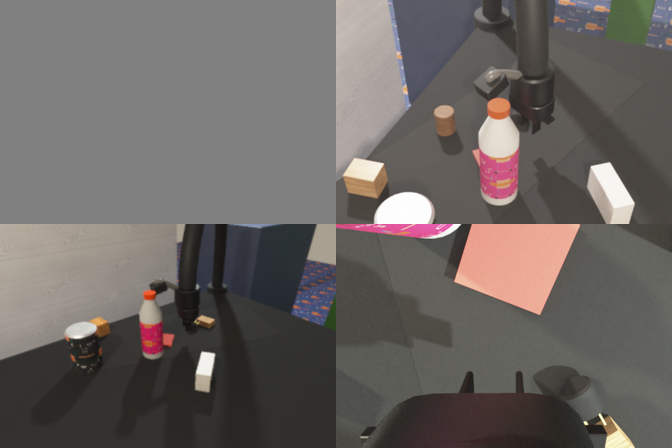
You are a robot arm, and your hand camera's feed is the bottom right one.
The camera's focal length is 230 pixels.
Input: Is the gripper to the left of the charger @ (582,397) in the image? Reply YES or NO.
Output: YES
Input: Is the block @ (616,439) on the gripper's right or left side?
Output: right
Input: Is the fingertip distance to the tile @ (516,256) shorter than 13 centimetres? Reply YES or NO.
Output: YES
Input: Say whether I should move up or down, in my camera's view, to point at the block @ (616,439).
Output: down
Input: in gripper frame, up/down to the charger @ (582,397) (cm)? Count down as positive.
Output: 2.3
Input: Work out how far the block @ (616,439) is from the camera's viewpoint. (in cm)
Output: 18.2
